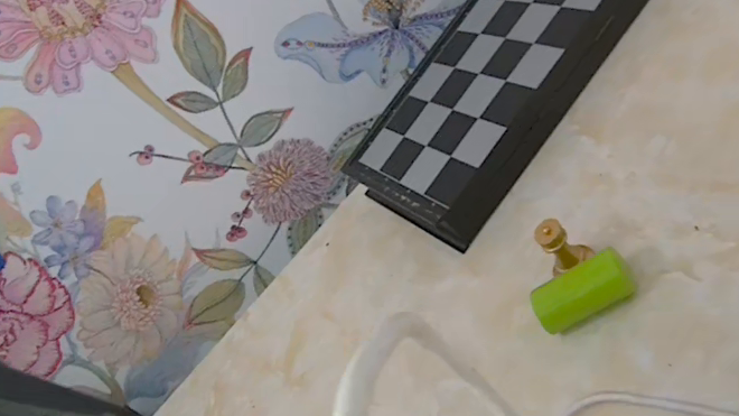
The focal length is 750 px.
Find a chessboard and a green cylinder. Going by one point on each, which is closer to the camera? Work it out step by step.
Chessboard: at (452, 141), depth ~ 59.8 cm
Green cylinder: at (595, 286), depth ~ 45.1 cm
Depths: 45.1 < 59.8
Answer: green cylinder
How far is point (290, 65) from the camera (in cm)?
71.6
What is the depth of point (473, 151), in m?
0.574
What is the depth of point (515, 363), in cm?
48.9
